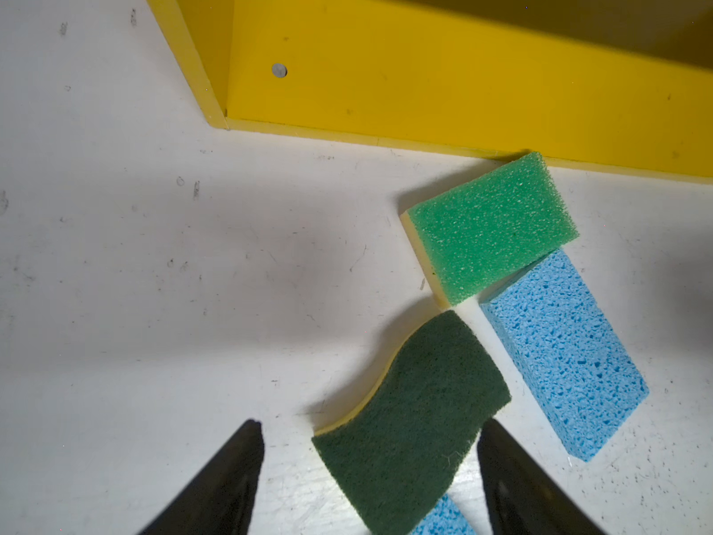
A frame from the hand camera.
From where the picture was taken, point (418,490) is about 17 centimeters away.
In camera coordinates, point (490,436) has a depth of 9 centimeters.
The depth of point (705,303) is 25 centimeters.
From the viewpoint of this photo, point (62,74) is 19 centimeters away.
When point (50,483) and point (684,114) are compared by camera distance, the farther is point (684,114).
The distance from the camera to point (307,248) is 20 centimeters.
